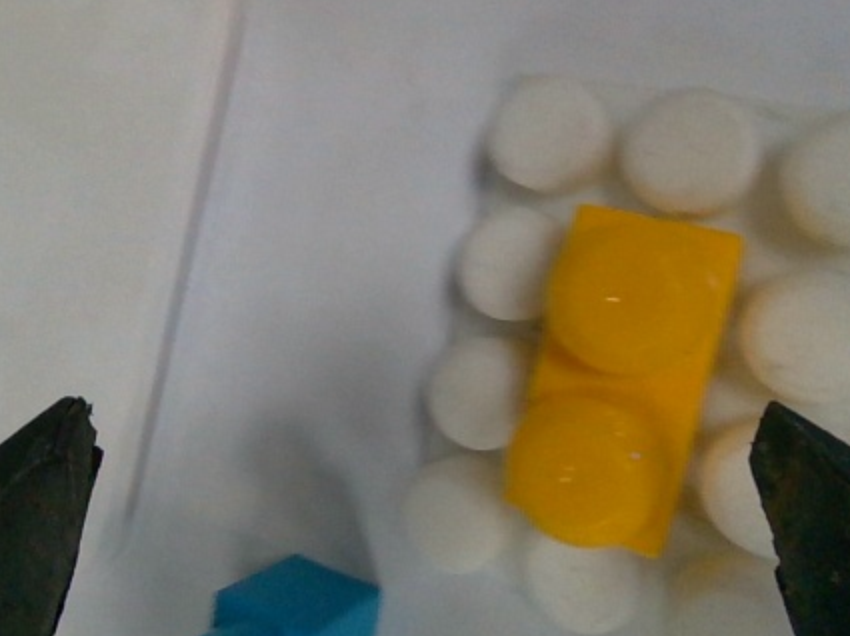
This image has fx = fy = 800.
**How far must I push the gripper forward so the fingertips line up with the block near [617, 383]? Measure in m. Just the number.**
0.048

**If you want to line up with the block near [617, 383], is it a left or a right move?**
right

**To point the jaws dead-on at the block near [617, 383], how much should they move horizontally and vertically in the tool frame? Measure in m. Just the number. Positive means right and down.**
[0.046, 0.030]

